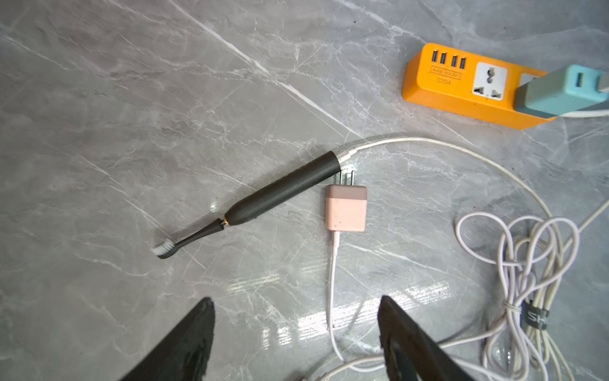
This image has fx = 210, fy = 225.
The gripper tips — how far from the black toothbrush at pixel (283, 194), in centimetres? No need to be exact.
I estimate 14 cm.

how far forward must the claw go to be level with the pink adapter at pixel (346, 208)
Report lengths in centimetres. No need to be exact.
That'd be 13 cm.

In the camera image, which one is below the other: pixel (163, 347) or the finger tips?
In the camera image, pixel (163, 347) is below the finger tips.

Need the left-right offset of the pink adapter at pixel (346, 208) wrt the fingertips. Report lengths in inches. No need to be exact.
From here, 2 in right.

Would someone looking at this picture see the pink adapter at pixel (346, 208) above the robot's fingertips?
Yes.

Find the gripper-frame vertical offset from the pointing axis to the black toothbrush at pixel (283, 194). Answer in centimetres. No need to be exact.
The gripper should go 2 cm down.

